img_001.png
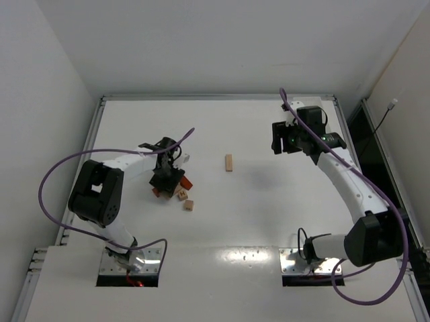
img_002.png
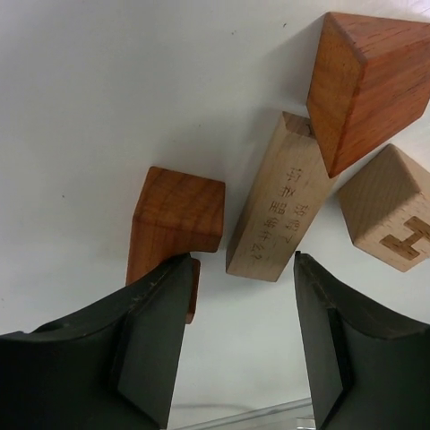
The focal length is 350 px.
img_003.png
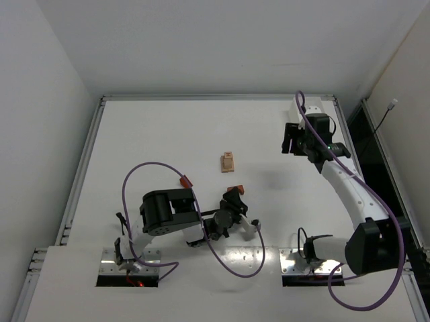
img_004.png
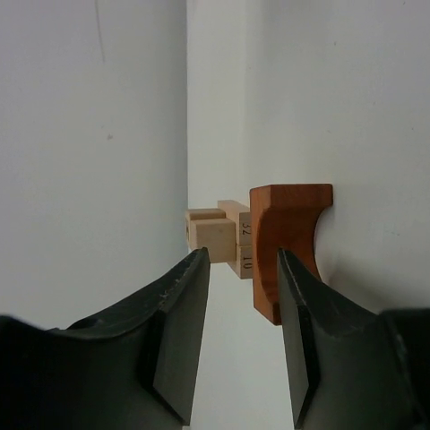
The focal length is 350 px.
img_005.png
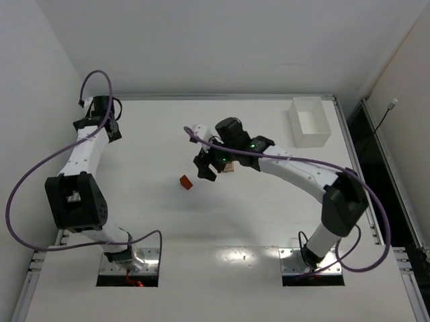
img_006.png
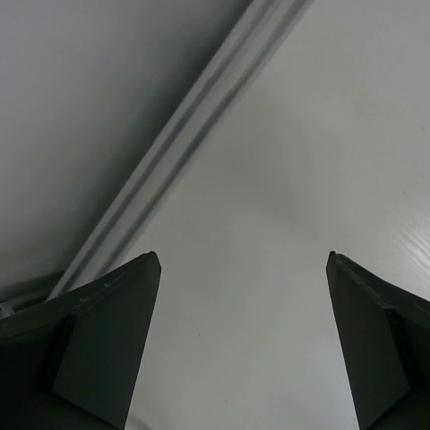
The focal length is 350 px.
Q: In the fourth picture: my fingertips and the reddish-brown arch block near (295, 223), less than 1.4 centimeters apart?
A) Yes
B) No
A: B
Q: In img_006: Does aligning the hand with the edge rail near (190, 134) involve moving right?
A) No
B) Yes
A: A
